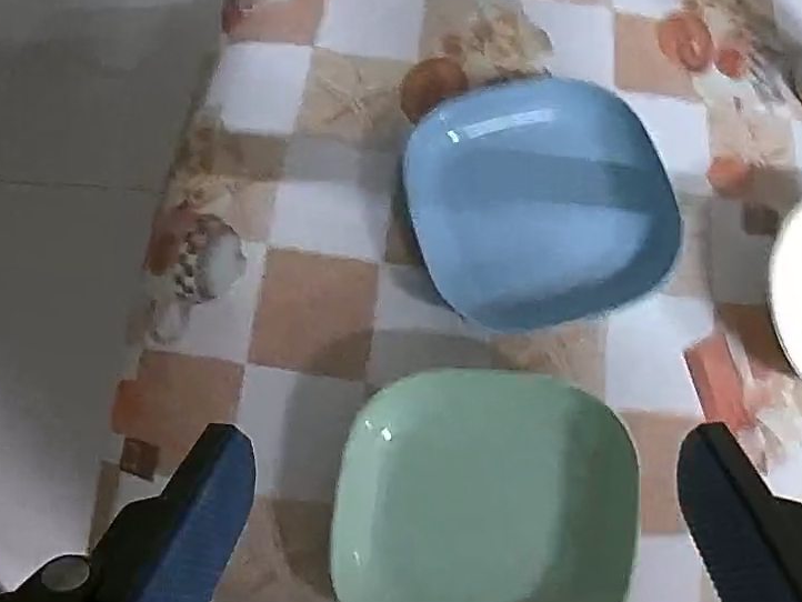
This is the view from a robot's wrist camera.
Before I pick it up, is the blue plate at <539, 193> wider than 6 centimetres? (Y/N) Y.
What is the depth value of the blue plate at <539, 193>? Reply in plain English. Depth: 38.3 centimetres.
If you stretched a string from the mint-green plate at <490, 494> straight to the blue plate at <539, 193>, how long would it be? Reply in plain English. 16.7 centimetres
